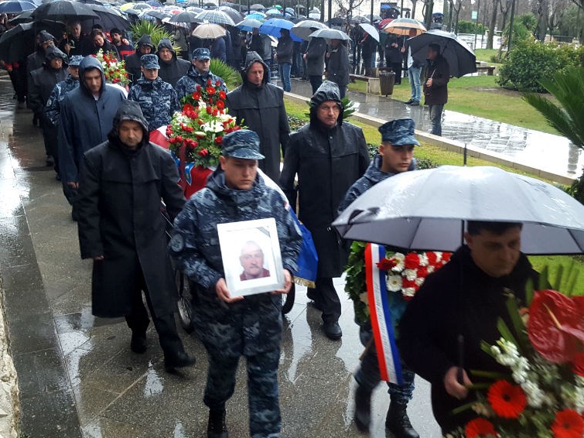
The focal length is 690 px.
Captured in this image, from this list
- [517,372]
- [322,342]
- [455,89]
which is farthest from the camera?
[455,89]

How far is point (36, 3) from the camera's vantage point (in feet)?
79.8

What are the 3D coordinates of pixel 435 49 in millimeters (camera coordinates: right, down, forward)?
(2789, -3289, 13290)

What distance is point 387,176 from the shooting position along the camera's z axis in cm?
451

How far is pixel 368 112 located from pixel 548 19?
31.2 m

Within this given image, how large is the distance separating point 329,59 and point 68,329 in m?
12.1

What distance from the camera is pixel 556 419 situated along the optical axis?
6.87 ft

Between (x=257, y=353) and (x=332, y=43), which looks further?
(x=332, y=43)

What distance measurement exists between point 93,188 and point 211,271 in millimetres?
1499

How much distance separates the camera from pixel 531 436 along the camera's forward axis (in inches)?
85.9

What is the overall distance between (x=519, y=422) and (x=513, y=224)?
770 mm

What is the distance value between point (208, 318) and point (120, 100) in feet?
13.5

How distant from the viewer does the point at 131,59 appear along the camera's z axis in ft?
41.9

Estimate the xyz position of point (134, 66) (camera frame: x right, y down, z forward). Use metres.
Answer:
(-2.86, -2.77, 12.62)

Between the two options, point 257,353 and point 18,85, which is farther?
point 18,85

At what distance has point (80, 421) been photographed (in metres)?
4.54

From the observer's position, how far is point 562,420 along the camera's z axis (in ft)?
6.82

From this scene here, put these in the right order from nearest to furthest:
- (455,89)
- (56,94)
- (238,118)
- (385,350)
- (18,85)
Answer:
(385,350) < (238,118) < (56,94) < (18,85) < (455,89)

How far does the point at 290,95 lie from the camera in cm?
1804

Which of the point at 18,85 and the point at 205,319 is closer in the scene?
the point at 205,319

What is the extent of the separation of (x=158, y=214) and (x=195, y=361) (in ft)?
3.81

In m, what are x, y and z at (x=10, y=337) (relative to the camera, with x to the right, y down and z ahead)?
(-2.20, 0.92, 5.44)

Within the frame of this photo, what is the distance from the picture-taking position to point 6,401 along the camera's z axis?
10.6 feet
